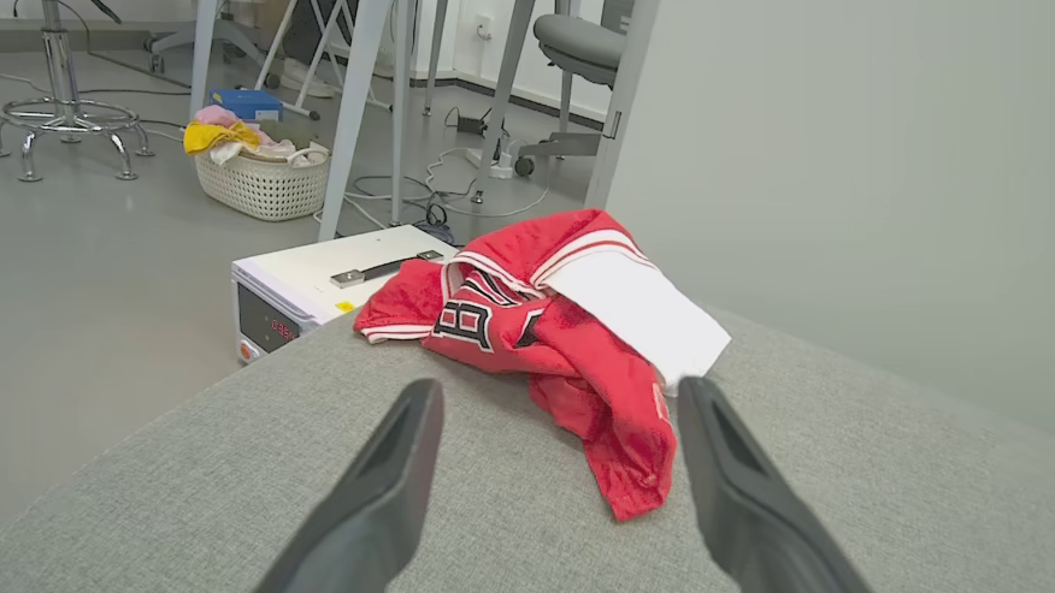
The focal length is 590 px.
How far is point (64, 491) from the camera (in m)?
0.272
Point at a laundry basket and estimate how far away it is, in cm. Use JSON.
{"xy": [275, 189], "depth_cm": 128.8}
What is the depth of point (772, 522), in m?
0.074
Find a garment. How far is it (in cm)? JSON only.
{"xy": [472, 303], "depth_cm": 34.0}
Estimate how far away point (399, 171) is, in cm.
139.8
